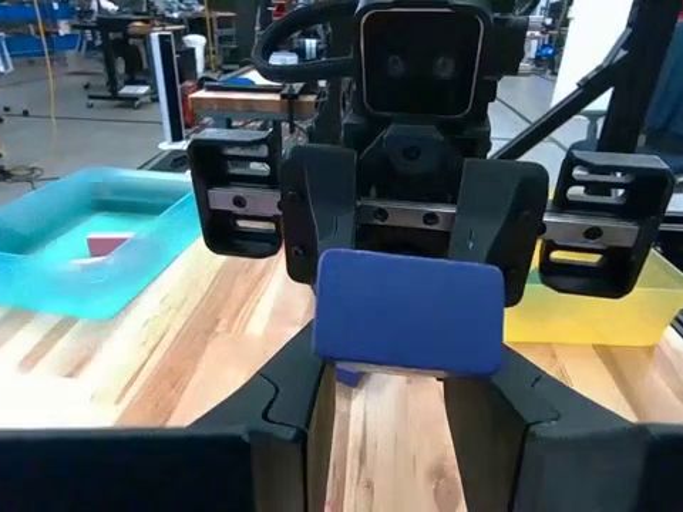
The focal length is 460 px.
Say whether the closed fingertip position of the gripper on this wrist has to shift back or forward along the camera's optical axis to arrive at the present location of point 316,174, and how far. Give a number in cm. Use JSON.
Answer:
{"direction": "forward", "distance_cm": 5.3}

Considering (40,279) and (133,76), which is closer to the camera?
(40,279)

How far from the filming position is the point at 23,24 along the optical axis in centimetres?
472.6

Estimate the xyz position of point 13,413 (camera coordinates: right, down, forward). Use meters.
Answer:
(-0.242, 0.116, 0.337)

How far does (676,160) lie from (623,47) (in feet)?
7.08

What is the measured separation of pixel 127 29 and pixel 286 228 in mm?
5788

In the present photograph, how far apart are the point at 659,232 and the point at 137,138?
13.580 feet

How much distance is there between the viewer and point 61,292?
1.402 feet

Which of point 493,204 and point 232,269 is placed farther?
point 232,269

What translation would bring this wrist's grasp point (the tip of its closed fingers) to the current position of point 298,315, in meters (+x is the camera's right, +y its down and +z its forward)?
(-0.054, 0.039, 0.349)

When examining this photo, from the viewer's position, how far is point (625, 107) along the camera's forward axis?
551 mm

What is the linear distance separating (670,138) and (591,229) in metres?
2.65

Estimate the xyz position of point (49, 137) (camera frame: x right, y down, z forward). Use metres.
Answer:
(-2.510, -1.019, 3.947)

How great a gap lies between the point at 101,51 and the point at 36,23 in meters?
0.64

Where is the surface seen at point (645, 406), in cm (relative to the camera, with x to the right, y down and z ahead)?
(24.1, 11.9, 36.0)

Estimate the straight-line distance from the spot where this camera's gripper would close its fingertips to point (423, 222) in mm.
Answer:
77

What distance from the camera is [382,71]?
0.17 metres

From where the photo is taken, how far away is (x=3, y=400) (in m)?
0.35

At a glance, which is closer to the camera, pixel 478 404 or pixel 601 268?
pixel 478 404

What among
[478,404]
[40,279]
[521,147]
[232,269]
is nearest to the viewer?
[478,404]

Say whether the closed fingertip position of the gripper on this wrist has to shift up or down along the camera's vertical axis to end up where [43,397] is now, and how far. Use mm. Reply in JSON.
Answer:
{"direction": "down", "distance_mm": 89}

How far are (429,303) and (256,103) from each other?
5.417 feet

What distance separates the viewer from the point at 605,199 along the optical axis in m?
0.17

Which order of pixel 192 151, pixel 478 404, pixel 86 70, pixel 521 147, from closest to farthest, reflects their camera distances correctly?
pixel 478 404, pixel 192 151, pixel 521 147, pixel 86 70

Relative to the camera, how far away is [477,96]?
0.573 ft

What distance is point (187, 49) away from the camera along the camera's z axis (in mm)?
4530

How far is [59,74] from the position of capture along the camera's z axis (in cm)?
528.4
